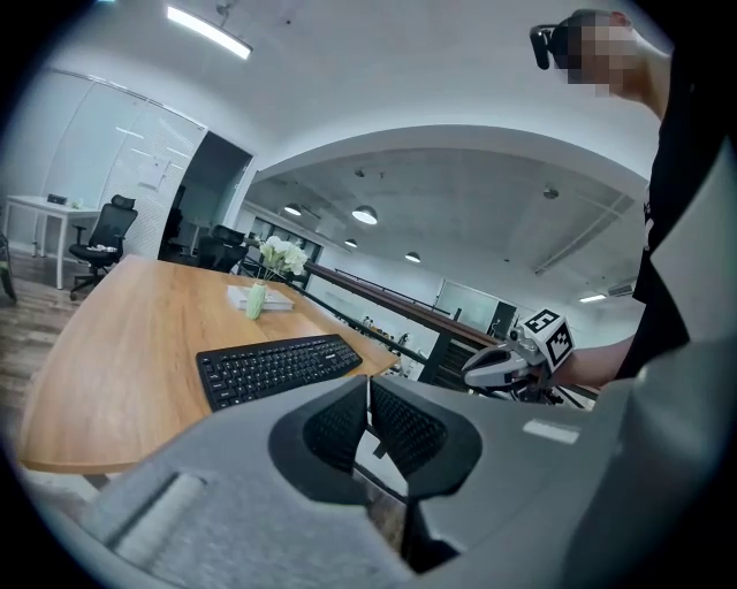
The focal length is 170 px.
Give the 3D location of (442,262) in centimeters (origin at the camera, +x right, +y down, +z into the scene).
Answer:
(241.7, -92.3, 528.9)

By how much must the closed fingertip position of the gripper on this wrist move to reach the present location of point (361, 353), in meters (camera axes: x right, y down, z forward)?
(-0.033, 0.189, 0.540)

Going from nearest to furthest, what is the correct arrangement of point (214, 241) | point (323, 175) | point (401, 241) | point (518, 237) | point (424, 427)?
1. point (424, 427)
2. point (214, 241)
3. point (518, 237)
4. point (323, 175)
5. point (401, 241)

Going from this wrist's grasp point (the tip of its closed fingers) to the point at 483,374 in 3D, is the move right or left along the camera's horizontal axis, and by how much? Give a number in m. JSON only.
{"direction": "right", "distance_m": 0.175}

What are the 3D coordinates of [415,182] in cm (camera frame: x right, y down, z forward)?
(94.5, -217.6, 305.8)

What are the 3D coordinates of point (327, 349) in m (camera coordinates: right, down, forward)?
(-0.123, 0.178, 0.513)

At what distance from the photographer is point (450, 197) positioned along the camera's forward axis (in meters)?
3.048

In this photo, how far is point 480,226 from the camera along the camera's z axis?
11.309ft

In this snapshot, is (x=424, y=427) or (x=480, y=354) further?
(x=480, y=354)

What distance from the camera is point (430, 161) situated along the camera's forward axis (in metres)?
2.427

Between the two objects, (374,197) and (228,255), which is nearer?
(228,255)

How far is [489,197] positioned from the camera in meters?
2.545

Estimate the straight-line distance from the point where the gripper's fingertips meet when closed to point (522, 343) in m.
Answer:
0.280

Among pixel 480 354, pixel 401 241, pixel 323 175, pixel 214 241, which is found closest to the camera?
pixel 480 354

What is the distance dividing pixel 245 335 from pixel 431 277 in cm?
575.8

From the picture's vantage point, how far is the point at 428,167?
2.553m

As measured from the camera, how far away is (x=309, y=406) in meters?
0.064

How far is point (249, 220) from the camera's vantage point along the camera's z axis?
190.56 inches

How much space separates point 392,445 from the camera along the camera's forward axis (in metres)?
0.076

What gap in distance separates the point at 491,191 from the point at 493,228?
3.804ft

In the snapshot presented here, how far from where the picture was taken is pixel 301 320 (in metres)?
0.733

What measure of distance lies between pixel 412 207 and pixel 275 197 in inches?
168.66

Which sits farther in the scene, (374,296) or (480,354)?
(374,296)

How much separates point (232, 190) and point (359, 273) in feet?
15.432

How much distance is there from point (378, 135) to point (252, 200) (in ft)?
16.942

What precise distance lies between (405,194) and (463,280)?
3206 mm

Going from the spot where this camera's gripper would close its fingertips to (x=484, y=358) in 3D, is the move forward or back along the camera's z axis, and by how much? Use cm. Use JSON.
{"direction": "forward", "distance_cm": 16.3}
